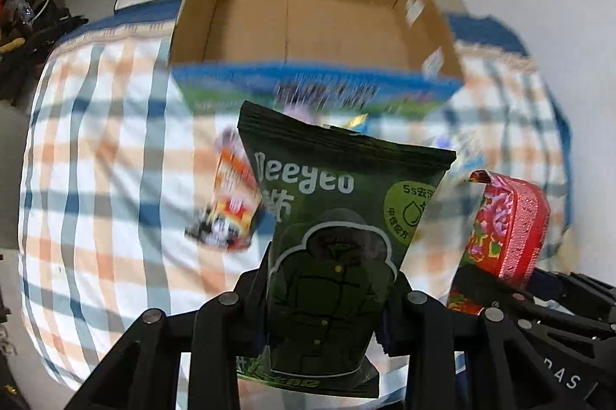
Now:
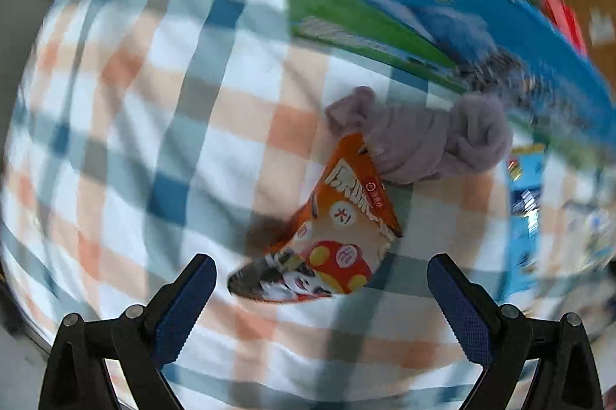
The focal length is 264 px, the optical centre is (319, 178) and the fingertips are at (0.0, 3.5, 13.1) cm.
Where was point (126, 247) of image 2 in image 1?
[129, 251]
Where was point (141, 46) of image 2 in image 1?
[114, 137]
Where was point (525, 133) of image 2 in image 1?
[348, 113]
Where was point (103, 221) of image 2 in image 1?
[113, 240]
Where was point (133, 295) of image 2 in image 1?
[138, 282]
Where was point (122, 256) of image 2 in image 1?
[127, 258]
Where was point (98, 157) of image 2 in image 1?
[103, 204]
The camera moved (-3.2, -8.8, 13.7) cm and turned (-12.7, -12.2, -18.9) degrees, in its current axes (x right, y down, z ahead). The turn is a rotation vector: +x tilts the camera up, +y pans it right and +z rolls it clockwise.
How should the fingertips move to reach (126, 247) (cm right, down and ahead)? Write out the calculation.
In image 1: (129, 251)
Lens distortion: too large to triangulate
Depth ~ 14.4 cm
Right of the camera ~ -13.5 cm
Down from the camera ~ 4.8 cm
From the fingertips = (right, down, depth) - fingertips = (-13.5, 4.8, 14.4) - (0.0, 3.5, 13.1) = (-13.5, 1.3, 1.3) cm
Between the fingers? no
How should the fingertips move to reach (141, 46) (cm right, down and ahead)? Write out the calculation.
In image 1: (114, 137)
Lens distortion: too large to triangulate
Depth ~ 14.9 cm
Right of the camera ~ -13.6 cm
Down from the camera ~ -10.2 cm
From the fingertips = (right, down, depth) - fingertips = (-13.6, -10.2, 14.9) - (0.0, 3.5, 13.1) = (-13.6, -13.7, 1.8) cm
Between the fingers? no
